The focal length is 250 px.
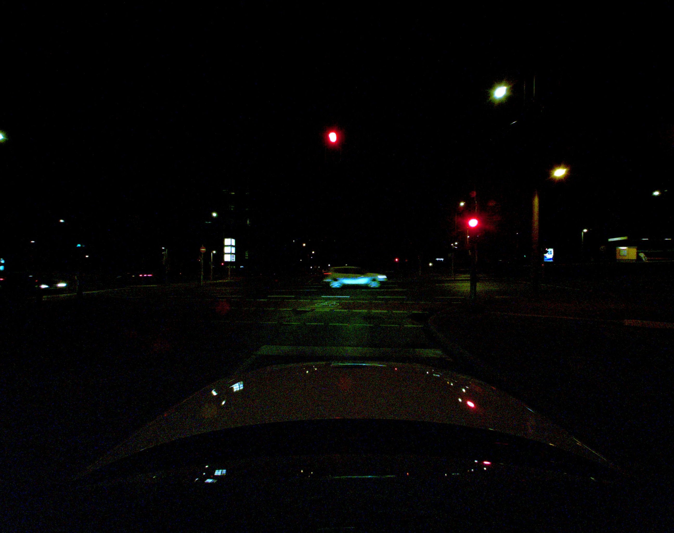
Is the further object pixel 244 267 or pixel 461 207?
pixel 244 267

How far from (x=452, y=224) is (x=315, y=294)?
42.0m

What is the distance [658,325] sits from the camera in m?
5.61

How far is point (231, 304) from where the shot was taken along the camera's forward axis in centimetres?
1082

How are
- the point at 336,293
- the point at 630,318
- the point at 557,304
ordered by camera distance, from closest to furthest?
the point at 630,318, the point at 557,304, the point at 336,293

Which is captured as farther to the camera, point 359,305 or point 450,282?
point 450,282

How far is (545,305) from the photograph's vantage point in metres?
8.85

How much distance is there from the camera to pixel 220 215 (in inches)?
2364

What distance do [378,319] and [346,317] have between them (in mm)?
982

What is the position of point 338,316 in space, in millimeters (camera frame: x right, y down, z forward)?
(-105, 1613, 8034)

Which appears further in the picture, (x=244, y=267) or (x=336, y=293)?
(x=244, y=267)

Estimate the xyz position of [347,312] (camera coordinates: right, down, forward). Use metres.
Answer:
(0.18, 1.61, 8.56)

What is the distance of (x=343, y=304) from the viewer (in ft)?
34.9

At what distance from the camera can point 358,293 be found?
14698mm

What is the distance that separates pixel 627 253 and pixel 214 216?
72.7m

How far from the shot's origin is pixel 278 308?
31.3 ft

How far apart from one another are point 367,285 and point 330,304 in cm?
761

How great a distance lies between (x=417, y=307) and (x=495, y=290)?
335 inches

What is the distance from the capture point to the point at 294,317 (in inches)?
311

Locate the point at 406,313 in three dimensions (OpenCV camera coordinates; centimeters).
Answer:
(218, 162, 854)

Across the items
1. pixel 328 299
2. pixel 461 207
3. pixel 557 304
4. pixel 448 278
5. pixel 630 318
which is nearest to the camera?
pixel 630 318

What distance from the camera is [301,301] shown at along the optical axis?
11.5 m

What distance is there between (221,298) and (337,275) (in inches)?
308
